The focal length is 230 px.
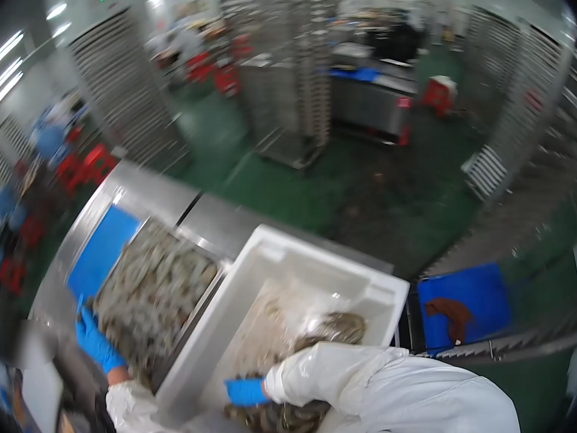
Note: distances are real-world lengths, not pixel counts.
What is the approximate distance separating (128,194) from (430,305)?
1.59 meters

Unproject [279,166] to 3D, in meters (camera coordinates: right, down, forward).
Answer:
(-0.079, -0.442, 1.984)

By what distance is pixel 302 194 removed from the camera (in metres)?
1.91

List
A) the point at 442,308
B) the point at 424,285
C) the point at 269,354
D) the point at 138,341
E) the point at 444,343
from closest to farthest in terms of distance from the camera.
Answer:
the point at 138,341
the point at 269,354
the point at 444,343
the point at 442,308
the point at 424,285

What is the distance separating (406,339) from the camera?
0.92 meters

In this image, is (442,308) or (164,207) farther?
(164,207)

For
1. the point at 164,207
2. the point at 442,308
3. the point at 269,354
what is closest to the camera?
the point at 269,354

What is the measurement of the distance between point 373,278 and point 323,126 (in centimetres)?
153.5

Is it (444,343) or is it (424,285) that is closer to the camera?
(444,343)

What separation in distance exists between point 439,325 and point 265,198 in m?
1.55

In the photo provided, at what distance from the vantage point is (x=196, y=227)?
33.11 inches

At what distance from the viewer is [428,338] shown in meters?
0.68

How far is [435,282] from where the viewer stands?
785 millimetres

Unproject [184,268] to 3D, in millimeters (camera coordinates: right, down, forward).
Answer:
(-261, 131, 528)

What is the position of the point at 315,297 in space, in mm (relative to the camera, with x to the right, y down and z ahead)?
(83, 246, 659)

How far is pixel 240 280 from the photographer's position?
54.7 centimetres

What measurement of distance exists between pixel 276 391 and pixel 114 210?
0.98 m

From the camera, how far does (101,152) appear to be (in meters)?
1.83

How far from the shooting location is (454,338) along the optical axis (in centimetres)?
65.2

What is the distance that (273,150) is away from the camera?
1.91 m

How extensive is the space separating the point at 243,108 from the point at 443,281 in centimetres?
231.0

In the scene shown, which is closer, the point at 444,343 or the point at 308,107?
the point at 444,343

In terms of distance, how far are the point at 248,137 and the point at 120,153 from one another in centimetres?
127.7
